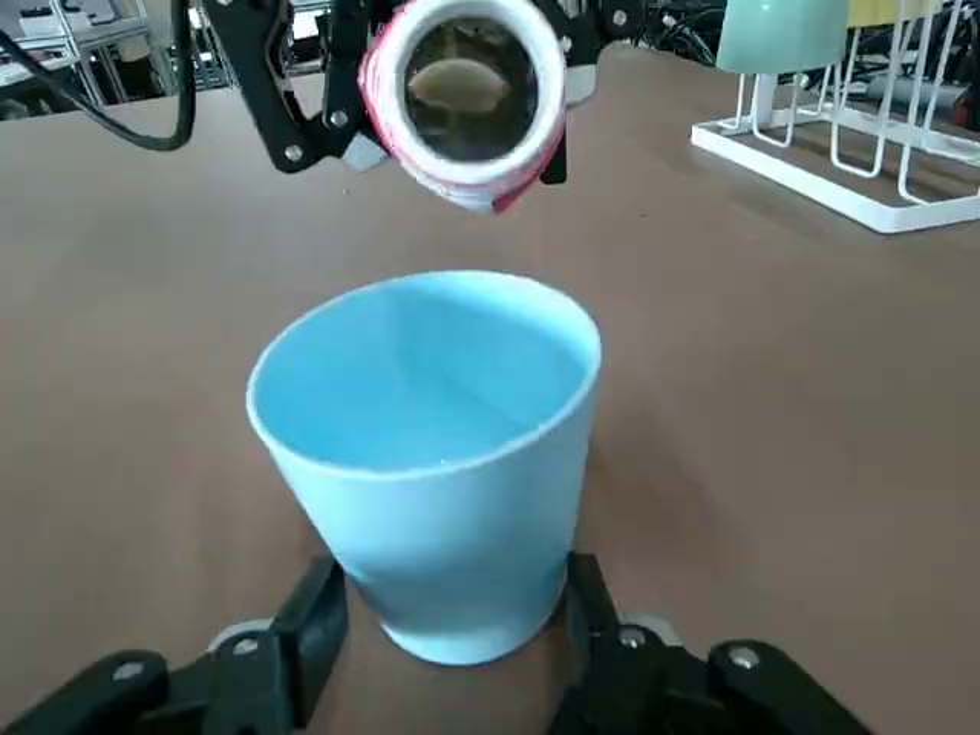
What's the blue ceramic cup at 420,409's width (m)?
Answer:
0.068 m, roughly.
In this picture, how far from the camera is the blue ceramic cup at 420,409 (m)?
Answer:
Looks like 0.170 m.
